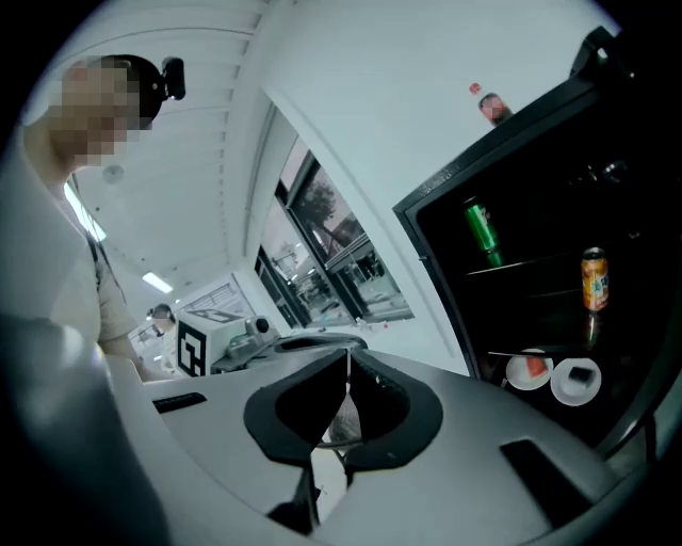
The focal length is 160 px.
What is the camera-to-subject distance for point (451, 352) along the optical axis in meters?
0.718

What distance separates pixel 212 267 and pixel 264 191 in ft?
9.936

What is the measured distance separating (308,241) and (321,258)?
0.700 ft

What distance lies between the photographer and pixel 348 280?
5.085 feet

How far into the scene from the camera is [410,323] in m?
1.076

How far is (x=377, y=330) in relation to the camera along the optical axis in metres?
1.255

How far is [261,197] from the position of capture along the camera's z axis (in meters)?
1.732

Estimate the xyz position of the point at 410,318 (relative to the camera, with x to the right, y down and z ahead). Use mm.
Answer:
(472, 342, 1145)

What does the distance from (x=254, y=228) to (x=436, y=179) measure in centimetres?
271.6

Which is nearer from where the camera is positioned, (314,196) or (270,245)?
(314,196)

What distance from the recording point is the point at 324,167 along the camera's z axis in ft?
2.413

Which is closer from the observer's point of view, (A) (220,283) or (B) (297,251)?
(B) (297,251)

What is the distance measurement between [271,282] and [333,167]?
2.754 meters

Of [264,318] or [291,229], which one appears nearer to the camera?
[264,318]

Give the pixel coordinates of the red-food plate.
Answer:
(529,371)

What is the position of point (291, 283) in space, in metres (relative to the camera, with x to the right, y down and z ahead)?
(-0.871, 0.158, 2.397)

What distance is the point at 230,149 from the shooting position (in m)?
1.288

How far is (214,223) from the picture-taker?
2264 mm
